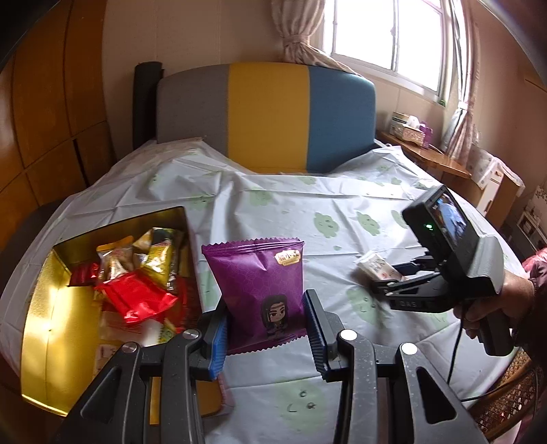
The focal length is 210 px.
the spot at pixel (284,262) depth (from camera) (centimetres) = 9.8
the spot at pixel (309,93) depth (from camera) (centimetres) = 79.6
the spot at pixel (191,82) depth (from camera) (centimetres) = 74.6
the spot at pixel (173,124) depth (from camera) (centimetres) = 82.6
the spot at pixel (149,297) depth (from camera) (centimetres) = 17.4
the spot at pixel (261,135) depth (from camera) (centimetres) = 88.9
